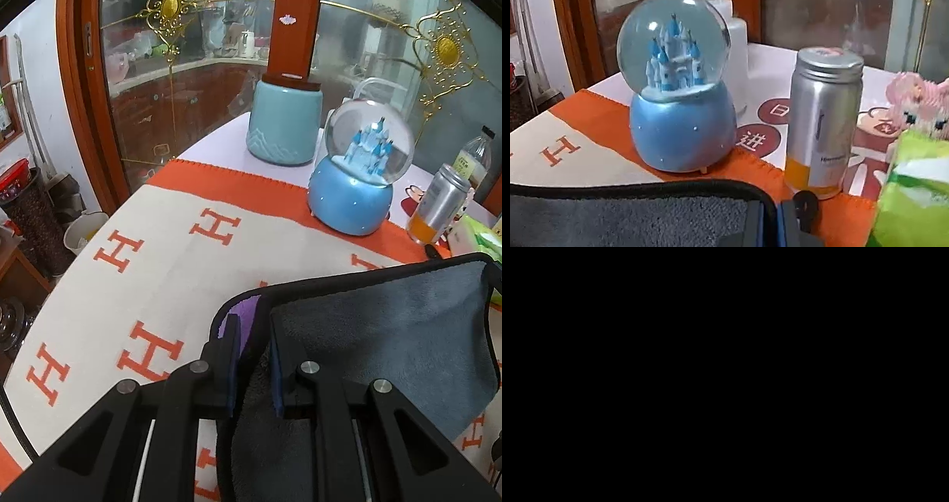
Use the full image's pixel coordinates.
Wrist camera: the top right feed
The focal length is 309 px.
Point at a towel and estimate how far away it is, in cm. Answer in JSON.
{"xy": [590, 235], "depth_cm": 15.9}
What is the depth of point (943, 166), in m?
0.171
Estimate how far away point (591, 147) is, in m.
0.302
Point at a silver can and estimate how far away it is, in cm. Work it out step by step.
Position in the image: (822, 125)
Edges: (789, 119), (856, 126)
Size in pixels = √((856 − 789)² + (126 − 119)²) = 67 px
Actual size ≈ 5.1 cm
Depth = focal length × actual size / size in pixels = 309 × 5.1 / 67 = 23.5 cm
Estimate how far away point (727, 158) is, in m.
0.294
